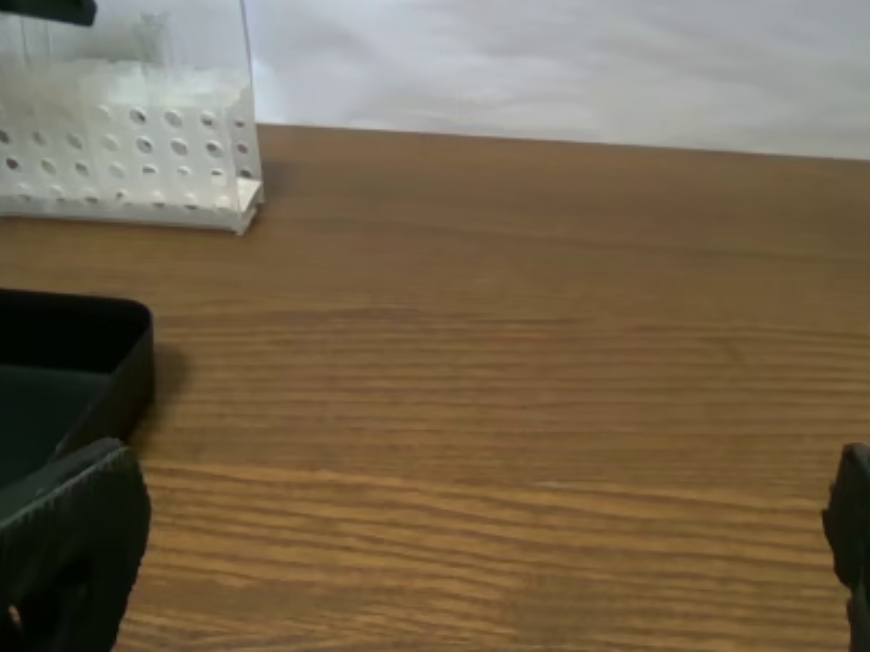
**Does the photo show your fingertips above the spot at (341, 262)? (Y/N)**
N

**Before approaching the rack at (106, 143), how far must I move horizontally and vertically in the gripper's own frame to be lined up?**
left by 24.2cm / down by 6.4cm

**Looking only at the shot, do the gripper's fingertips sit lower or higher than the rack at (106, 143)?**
lower

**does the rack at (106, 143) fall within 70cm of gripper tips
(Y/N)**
Y

